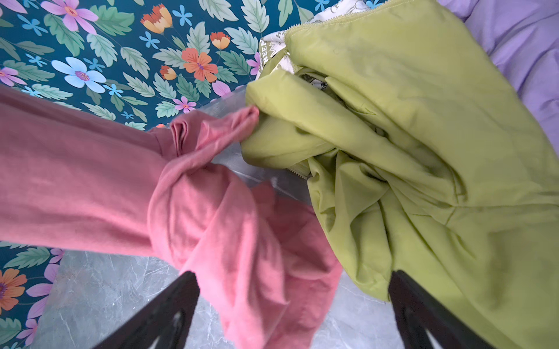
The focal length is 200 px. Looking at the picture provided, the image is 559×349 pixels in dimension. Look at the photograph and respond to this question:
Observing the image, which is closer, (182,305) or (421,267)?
(182,305)

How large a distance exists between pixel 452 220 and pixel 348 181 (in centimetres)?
8.5

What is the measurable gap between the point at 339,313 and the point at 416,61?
278 millimetres

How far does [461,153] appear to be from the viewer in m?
0.149

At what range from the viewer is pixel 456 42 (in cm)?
19.4

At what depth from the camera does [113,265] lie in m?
0.443

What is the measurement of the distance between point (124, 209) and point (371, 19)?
1.043 feet

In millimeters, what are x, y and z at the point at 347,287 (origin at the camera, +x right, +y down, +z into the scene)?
(68, 136, 240)

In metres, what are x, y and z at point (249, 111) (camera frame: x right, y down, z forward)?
(-0.046, -0.058, 0.211)

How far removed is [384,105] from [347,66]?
0.206 feet

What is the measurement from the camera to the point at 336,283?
0.234 meters

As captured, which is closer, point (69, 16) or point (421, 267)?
point (421, 267)

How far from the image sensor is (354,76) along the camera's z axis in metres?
0.203

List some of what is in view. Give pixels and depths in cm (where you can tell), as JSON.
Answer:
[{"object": "salmon-pink cloth", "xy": [212, 136]}, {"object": "olive-green cloth", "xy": [393, 121], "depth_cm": 18.4}]

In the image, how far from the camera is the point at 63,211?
151mm

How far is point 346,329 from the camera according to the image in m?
0.225

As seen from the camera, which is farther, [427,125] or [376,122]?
[376,122]

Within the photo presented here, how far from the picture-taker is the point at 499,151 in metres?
0.143
